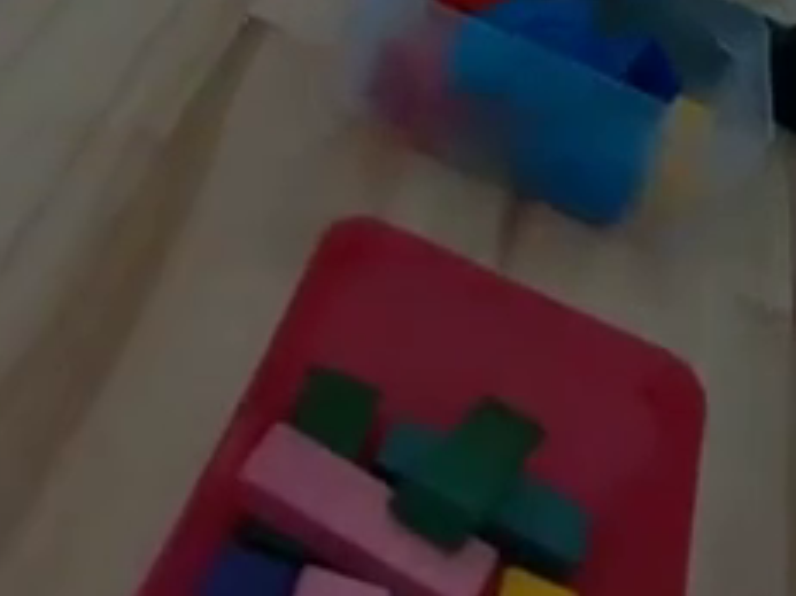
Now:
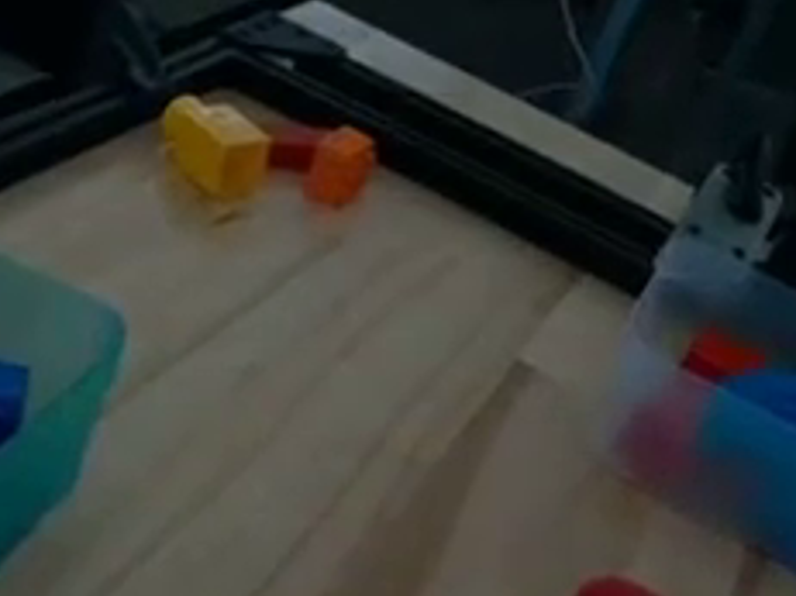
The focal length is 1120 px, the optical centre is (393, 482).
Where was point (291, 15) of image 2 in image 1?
out of view
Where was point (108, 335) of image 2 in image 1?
out of view
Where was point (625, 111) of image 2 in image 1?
out of view
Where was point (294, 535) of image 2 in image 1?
[15, 224]
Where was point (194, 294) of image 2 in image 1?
out of view
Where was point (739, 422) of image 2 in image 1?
[485, 51]
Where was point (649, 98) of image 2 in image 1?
out of view
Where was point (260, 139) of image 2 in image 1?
out of view
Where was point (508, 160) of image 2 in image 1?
out of view
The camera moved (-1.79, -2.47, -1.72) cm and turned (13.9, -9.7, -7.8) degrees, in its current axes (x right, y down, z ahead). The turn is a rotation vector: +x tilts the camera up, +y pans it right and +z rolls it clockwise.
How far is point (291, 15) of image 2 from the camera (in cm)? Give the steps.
In image 1: out of view, so can't triangulate
Depth by eye ≈ 76.2 cm
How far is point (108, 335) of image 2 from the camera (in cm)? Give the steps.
In image 1: out of view, so can't triangulate
Depth by eye ≈ 37.7 cm
